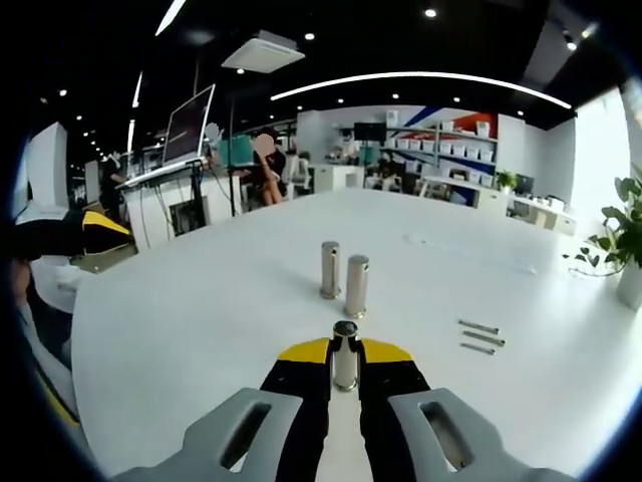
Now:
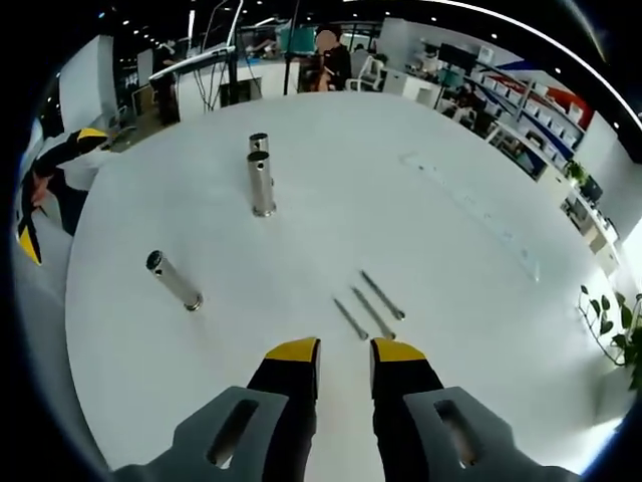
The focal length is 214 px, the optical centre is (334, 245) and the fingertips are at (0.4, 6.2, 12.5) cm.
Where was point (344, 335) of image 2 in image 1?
[480, 362]
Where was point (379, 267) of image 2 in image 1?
[465, 314]
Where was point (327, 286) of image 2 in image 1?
[452, 339]
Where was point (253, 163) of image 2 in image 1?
[356, 265]
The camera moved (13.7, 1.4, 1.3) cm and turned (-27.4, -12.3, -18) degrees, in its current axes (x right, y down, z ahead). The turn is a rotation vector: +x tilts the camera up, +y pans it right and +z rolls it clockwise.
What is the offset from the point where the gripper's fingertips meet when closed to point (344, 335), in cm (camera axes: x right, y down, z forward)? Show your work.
Same point in image 1: (480, 362)
Lens distortion: too large to triangulate
Depth ≈ 14.2 cm
Right of the camera ≈ 0.7 cm
Down from the camera ≈ 6.3 cm
Offset = (right, down, depth) - fingertips = (0.7, 6.3, 14.2) - (0.4, 6.2, 12.5) = (0.3, 0.1, 1.7) cm
Between the fingers? no
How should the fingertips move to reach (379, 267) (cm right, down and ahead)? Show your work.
Same point in image 1: (465, 314)
Lens distortion: too large to triangulate
Depth ≈ 18.1 cm
Right of the camera = (x - centre x) · depth / focal length = (379 - 334) · 18.1 / 214 = 3.8 cm
Down from the camera = (y - centre y) · depth / focal length = (267 - 245) · 18.1 / 214 = 1.9 cm
Offset = (right, down, depth) - fingertips = (3.8, 1.9, 18.1) - (0.4, 6.2, 12.5) = (3.4, -4.3, 5.6) cm
Between the fingers? no
